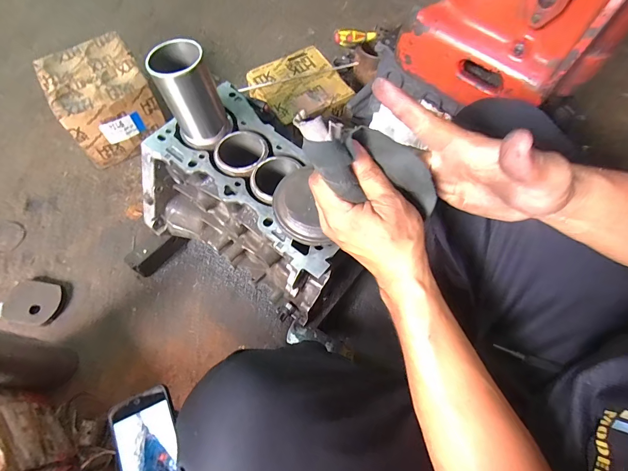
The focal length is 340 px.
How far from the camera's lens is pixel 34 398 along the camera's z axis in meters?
0.592

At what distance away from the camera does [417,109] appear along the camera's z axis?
0.804ft

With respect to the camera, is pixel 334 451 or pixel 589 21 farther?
pixel 589 21

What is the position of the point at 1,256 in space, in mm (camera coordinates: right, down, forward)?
(-695, 46, 754)

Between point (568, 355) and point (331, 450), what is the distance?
10.17 inches

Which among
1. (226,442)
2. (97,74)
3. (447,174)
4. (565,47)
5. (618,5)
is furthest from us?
(97,74)

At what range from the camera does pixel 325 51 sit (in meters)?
1.130

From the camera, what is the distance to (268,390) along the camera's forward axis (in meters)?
0.268

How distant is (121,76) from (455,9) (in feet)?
2.280

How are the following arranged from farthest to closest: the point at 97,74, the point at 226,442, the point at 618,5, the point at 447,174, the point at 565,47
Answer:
the point at 97,74 > the point at 565,47 > the point at 618,5 > the point at 447,174 > the point at 226,442

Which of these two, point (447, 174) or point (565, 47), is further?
point (565, 47)

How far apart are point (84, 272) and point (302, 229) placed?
56.6 centimetres

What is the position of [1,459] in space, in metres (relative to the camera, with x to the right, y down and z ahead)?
(-0.422, 0.303, 0.458)

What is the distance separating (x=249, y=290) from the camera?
733mm

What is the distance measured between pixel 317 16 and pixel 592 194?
1117 millimetres

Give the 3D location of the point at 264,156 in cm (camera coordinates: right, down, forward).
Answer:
(-8.1, -12.9, 55.1)

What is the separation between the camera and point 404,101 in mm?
247

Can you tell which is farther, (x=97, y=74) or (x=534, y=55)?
(x=97, y=74)

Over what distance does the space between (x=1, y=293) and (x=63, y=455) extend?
377mm

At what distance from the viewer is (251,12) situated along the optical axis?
45.55 inches

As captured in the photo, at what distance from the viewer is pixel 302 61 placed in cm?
79.5

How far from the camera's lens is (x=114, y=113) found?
754 millimetres

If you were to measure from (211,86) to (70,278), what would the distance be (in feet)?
1.777
